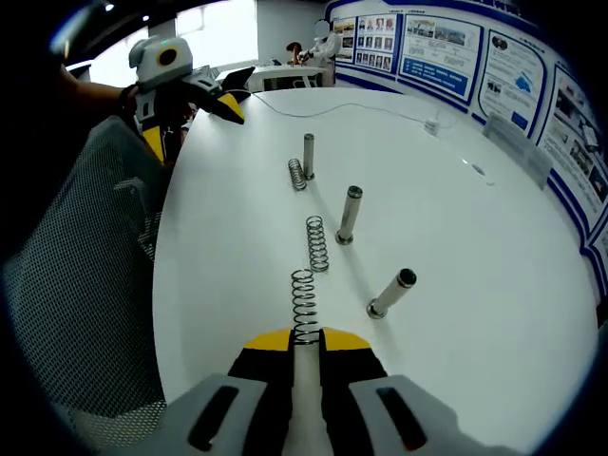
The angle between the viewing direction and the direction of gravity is 40°.
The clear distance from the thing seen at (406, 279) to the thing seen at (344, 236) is 2.3 inches.
